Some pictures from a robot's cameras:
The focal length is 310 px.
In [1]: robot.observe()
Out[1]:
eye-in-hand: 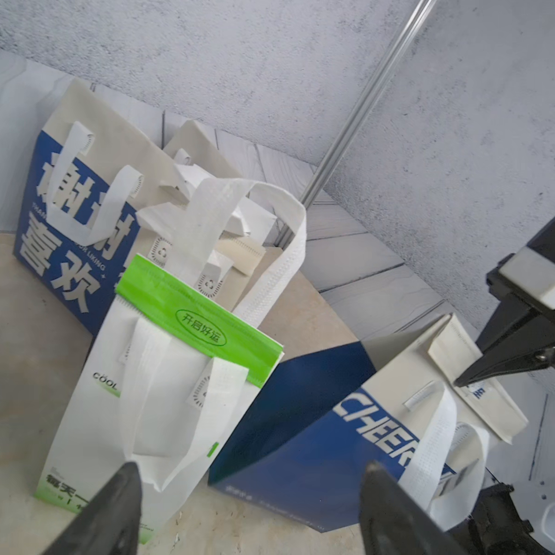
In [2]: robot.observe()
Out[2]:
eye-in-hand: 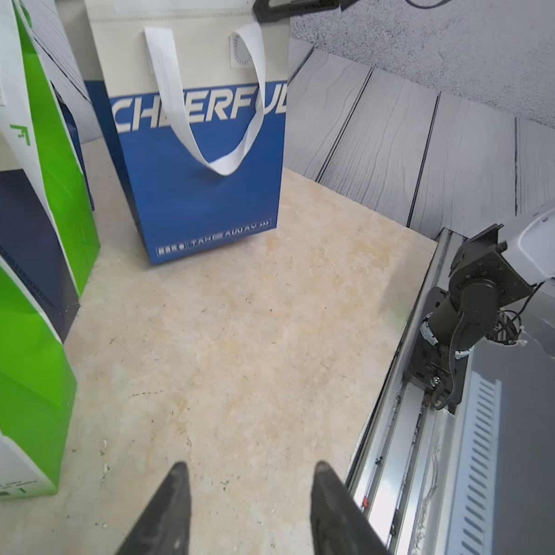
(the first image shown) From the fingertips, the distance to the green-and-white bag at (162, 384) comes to 13 centimetres.
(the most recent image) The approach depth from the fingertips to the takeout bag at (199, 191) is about 32 centimetres.
